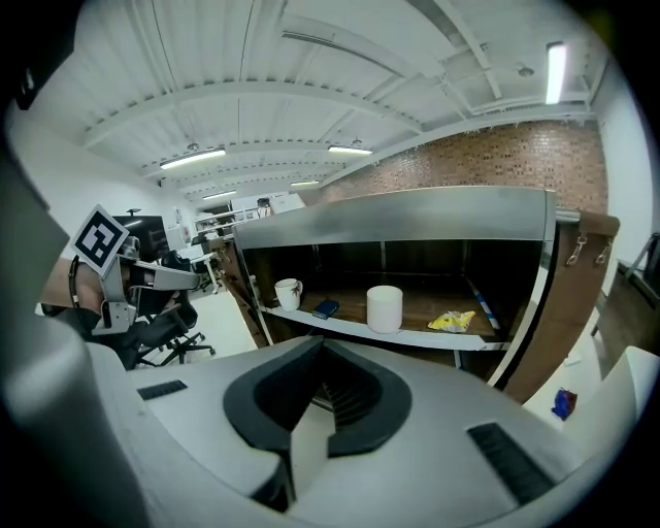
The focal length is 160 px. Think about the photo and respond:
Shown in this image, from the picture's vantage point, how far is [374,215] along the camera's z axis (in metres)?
0.241

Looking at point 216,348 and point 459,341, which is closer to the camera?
point 459,341

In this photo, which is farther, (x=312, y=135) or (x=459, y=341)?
(x=312, y=135)

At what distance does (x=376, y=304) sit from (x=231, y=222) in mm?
5934

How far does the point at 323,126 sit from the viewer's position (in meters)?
2.540

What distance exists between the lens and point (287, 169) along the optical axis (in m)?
4.277

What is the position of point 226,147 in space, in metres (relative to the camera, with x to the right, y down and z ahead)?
(-2.051, -2.343, 2.450)

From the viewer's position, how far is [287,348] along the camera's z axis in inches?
3.46

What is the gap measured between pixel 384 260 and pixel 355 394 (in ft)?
2.232

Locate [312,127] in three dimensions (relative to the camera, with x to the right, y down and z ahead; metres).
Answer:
(-0.259, -2.682, 2.530)

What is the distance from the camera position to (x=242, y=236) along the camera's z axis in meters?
0.433

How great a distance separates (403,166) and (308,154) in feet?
8.222

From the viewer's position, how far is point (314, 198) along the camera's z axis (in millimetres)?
5676

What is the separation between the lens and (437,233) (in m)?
0.205

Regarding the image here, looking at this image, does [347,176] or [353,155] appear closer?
[353,155]

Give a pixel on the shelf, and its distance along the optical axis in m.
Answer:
(419, 336), 0.310 m

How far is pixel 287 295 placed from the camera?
476 mm

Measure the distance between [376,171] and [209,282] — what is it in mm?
5143
